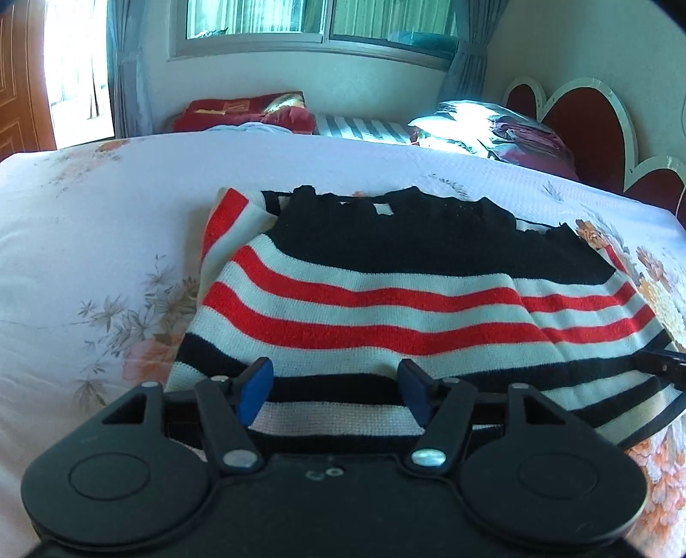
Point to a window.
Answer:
(317, 21)

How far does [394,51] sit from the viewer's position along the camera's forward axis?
137.6cm

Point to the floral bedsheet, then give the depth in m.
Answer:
(107, 223), 0.245 m

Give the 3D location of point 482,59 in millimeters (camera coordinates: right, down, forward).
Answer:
(846, -1335, 1307)

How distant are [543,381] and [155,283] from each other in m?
0.266

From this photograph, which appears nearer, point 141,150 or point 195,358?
point 195,358

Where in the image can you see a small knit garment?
(386, 292)

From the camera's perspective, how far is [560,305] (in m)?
0.207

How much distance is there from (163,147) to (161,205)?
0.176 m

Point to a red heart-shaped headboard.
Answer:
(591,125)

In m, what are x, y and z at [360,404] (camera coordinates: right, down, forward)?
(0.012, 0.051, 0.140)

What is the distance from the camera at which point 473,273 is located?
22.2 cm

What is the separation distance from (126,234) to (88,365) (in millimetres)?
136

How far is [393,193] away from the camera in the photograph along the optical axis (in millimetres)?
316

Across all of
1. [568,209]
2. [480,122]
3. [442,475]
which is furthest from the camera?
[480,122]

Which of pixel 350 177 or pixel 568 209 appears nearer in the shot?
pixel 350 177

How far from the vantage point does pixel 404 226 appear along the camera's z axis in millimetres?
272

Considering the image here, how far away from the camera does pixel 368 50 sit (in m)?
1.365

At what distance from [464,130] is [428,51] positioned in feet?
2.981

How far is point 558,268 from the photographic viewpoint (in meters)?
0.252

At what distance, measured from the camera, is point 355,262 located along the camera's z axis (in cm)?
22.2
